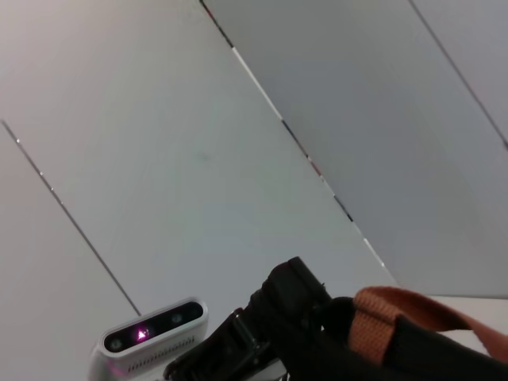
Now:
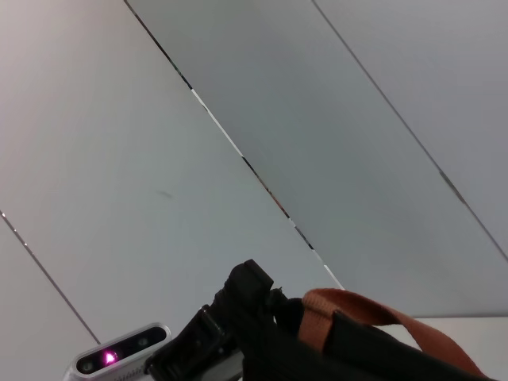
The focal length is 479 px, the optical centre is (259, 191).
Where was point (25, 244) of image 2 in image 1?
[62, 203]
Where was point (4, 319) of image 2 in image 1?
[39, 276]
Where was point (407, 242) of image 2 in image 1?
[458, 217]
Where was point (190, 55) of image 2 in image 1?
[232, 10]
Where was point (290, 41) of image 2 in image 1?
out of view
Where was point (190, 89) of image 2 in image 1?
[231, 47]
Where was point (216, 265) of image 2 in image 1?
[251, 232]
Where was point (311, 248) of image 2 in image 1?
[350, 219]
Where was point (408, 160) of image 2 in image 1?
[467, 129]
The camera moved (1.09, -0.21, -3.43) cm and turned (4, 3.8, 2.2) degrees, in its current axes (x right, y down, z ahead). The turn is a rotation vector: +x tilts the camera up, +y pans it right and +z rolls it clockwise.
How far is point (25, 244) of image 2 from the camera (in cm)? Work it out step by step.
Match in image 1: (62, 203)
Lens distortion: small
Without the rotation = (62, 203) rotated by (-4, -3.8, -2.2) degrees = (24, 246)
Shift in y = 246 - 244 = 2 px, too small to triangulate
Estimated depth ≈ 78.9 cm
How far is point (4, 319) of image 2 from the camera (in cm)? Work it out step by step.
Match in image 1: (39, 276)
Lens distortion: small
Without the rotation = (39, 276) rotated by (-4, -3.8, -2.2) degrees = (0, 324)
Shift in y = 324 - 319 = 5 px, too small to triangulate
Estimated depth ≈ 75.6 cm
